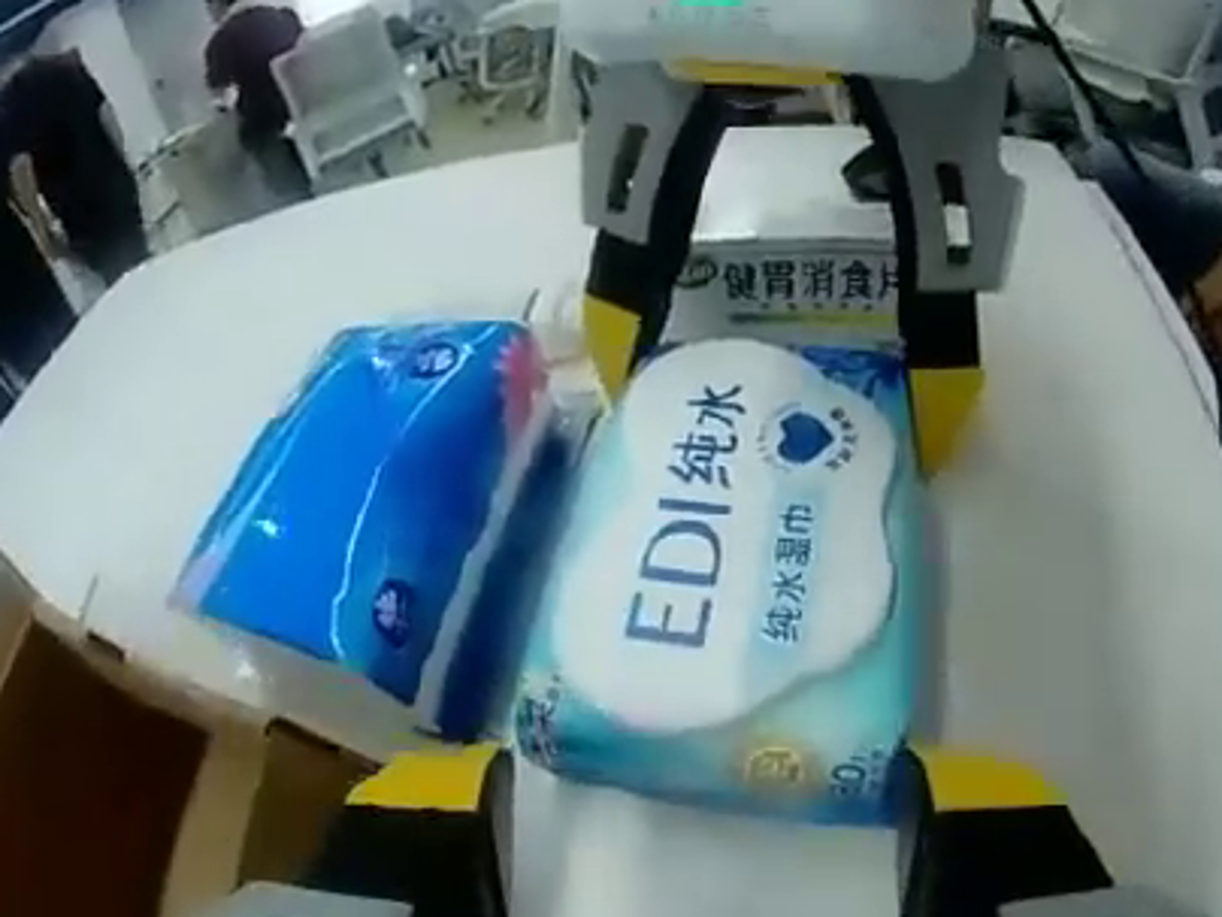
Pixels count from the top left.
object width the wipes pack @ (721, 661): 9 cm
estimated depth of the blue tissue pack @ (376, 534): 16 cm
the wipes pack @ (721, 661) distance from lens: 13 cm
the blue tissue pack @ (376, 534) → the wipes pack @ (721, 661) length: 10 cm
